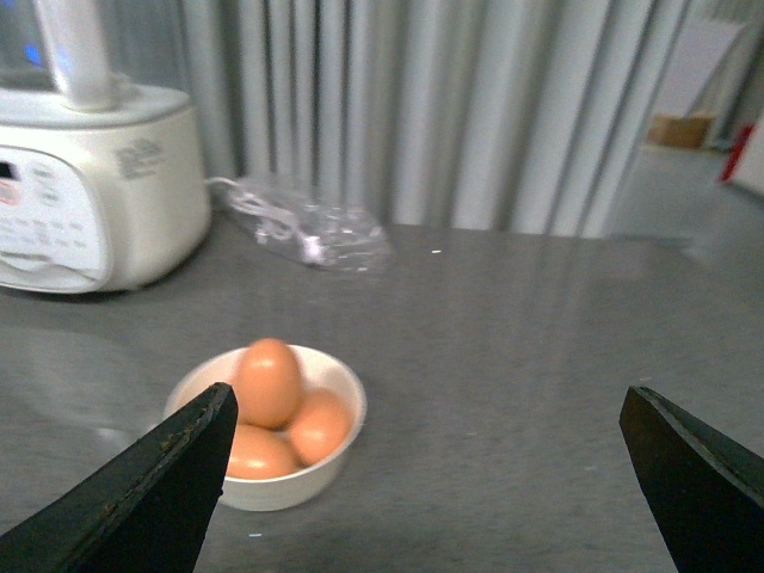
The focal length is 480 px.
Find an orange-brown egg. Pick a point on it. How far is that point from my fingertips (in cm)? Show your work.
Where the fingertips would meet: at (420, 399), depth: about 10.0 cm
Orange-brown egg: at (322, 423), depth: about 29.6 cm
Ahead = object depth - fingertip depth = 29.6 - 10.0 = 19.6 cm
Right of the fingertips: about -4.5 cm
Down from the fingertips: about 5.9 cm
Straight-line distance = sqrt(ahead^2 + right^2 + down^2) = sqrt(19.6^2 + (-4.5)^2 + 5.9^2) = 21.0 cm
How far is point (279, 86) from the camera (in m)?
0.601
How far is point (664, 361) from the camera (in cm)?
45.3
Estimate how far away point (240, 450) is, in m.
0.272
